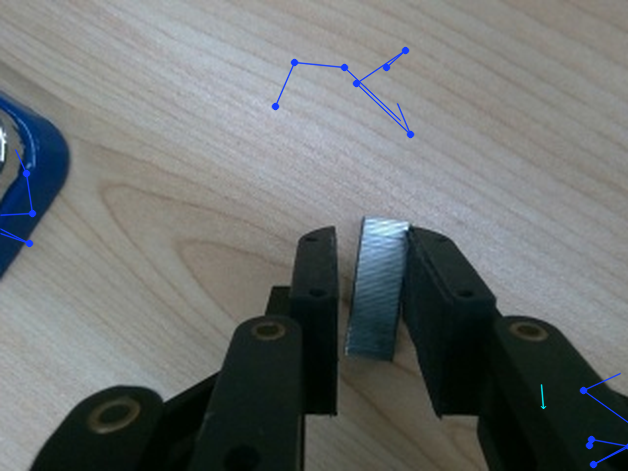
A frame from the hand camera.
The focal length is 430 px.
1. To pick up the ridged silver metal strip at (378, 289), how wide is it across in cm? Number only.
1.0
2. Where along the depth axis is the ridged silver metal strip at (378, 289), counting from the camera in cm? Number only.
9.5
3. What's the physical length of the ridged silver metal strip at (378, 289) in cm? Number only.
3.5
